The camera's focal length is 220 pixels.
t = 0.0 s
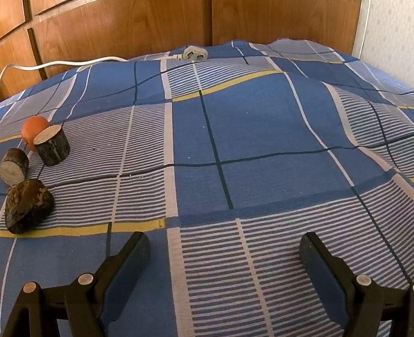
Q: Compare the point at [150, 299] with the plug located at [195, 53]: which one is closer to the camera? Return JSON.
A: {"result": "point at [150, 299]"}
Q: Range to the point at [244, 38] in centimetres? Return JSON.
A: {"result_cm": 38.9}
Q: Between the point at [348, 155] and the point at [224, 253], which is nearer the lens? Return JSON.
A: {"result": "point at [224, 253]"}
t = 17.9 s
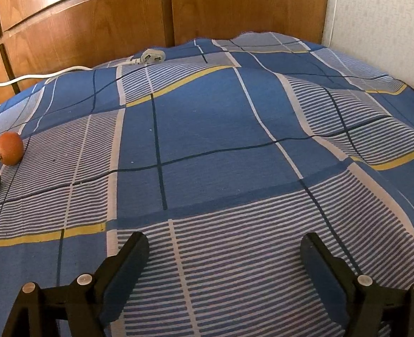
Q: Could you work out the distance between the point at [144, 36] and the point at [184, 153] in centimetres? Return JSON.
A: {"result_cm": 33.5}
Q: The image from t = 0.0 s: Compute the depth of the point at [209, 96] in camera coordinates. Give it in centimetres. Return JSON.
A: {"result_cm": 22.2}
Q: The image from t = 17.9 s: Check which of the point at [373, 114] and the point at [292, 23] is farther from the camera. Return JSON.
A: {"result": "point at [292, 23]"}
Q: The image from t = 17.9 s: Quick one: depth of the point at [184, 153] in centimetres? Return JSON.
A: {"result_cm": 16.4}
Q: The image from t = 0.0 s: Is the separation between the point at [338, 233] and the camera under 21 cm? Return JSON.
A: {"result": true}
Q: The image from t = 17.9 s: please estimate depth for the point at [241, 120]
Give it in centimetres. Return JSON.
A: {"result_cm": 19.1}
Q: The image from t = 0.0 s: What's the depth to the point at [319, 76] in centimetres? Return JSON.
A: {"result_cm": 27.5}
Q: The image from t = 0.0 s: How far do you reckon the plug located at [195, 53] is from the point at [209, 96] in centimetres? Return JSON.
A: {"result_cm": 11.4}
